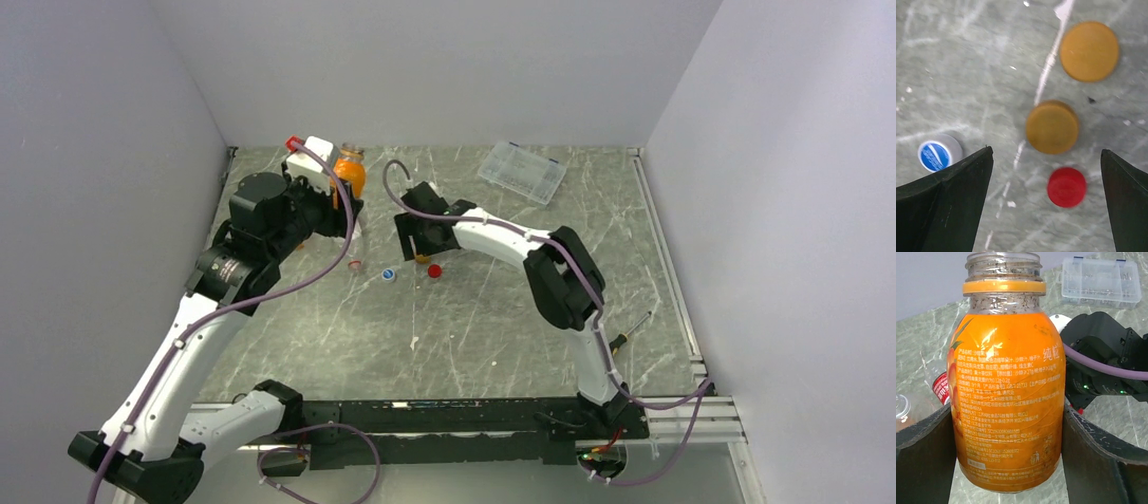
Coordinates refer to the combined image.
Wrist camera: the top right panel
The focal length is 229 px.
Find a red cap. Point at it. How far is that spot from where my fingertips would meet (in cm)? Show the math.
Where the fingertips would meet: pixel (1045, 153), depth ≈ 14.9 cm
Red cap: pixel (1066, 187), depth ≈ 18.2 cm
Ahead = object depth - fingertip depth = 18.2 - 14.9 = 3.3 cm
Right of the fingertips ≈ 1.6 cm
Down from the fingertips ≈ 3.1 cm
Total distance = √(ahead² + right² + down²) = √(3.3² + 1.6² + 3.1²) = 4.8 cm
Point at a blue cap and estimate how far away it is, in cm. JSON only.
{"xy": [937, 154], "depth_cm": 17.9}
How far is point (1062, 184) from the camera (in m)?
0.181
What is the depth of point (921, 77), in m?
0.178
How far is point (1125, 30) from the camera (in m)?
0.153
